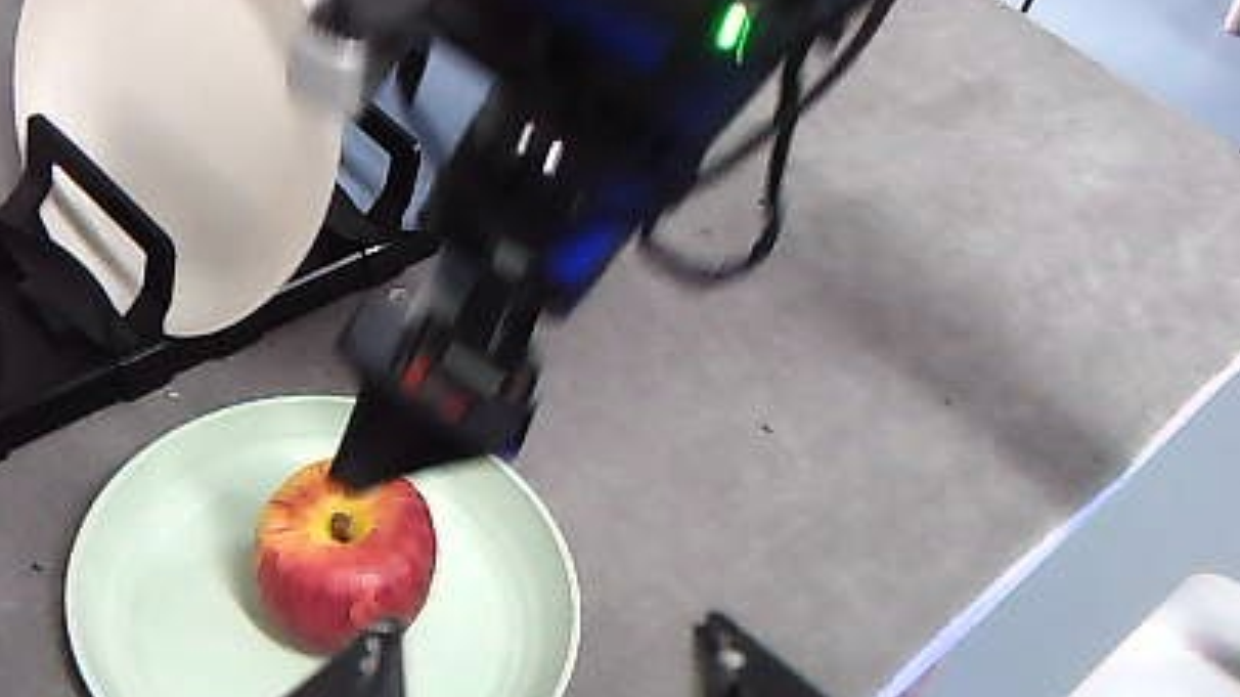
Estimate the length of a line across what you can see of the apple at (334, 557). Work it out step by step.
Physical size ≈ 6.7 cm
Edges: (256, 557), (434, 557)
Size in the image = 434 − 256 = 178 px
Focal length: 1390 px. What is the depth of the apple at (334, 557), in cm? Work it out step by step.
Depth = focal length × physical size ÷ size in the image = 1390 × 6.7 ÷ 178 = 52.3 cm
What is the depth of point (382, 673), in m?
0.117
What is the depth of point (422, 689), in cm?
54.7
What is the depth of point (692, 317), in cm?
73.7
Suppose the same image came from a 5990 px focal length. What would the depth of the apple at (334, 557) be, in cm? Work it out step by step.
Depth = focal length × physical size ÷ size in the image = 5990 × 6.7 ÷ 178 = 225.5 cm
